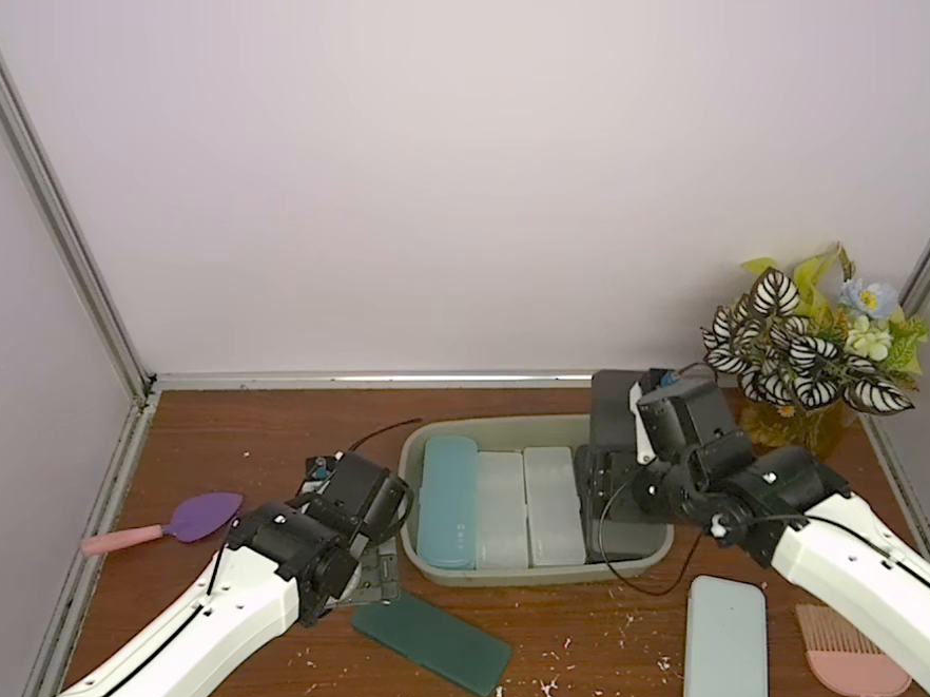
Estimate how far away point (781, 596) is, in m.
0.979
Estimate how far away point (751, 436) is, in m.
1.135
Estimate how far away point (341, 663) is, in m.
0.935
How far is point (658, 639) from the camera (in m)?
0.954
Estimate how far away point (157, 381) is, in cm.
128.2
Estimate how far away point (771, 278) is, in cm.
94.8
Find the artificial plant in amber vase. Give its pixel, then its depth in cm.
(805, 348), 89.3 cm
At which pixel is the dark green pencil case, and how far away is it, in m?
(449, 645), 0.935 m
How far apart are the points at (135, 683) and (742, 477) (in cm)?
43.0
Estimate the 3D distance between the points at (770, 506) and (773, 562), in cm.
4.6
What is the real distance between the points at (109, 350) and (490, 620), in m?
0.715
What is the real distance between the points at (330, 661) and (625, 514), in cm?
42.6
